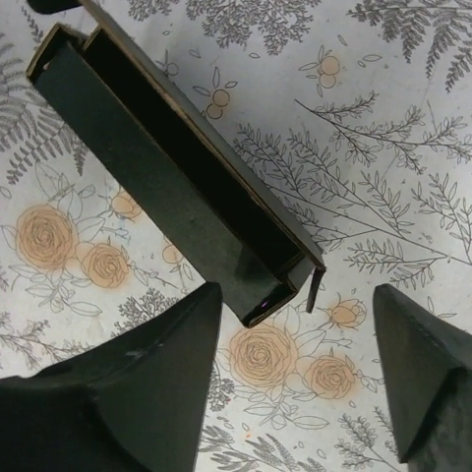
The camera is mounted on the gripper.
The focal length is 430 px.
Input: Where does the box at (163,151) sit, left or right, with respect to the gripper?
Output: It's left for the box at (163,151).
